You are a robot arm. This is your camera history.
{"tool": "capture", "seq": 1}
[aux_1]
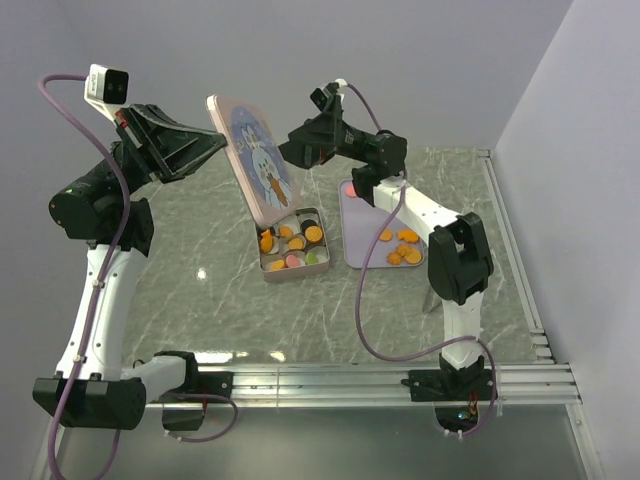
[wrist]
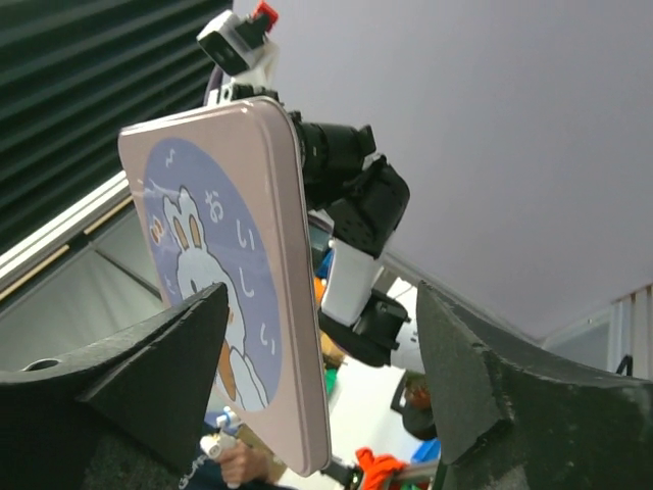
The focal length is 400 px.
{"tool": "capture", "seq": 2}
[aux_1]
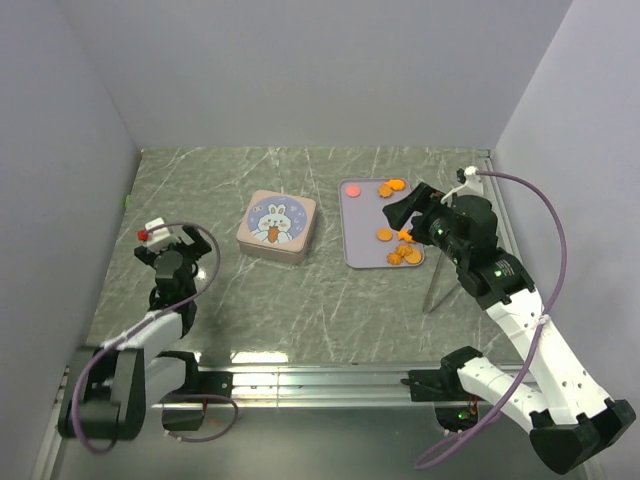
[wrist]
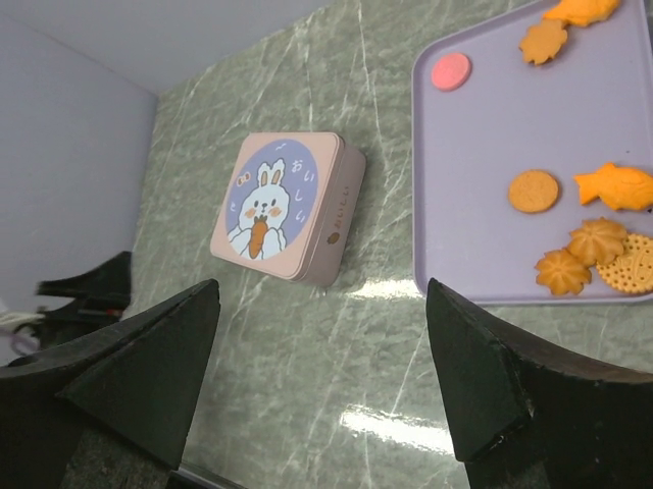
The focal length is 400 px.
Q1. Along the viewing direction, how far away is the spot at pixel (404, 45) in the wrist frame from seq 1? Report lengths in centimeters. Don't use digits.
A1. sixty-one centimetres

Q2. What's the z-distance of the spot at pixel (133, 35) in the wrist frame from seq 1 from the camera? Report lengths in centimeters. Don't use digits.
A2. two hundred seventy-seven centimetres

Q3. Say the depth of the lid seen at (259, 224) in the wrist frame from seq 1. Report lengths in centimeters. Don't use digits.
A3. nineteen centimetres

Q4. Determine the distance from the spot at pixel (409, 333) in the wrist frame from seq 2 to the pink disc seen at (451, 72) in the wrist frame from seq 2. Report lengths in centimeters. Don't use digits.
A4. thirty centimetres

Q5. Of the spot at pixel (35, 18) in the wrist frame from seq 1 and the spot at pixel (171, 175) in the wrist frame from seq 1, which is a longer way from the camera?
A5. the spot at pixel (35, 18) in the wrist frame from seq 1

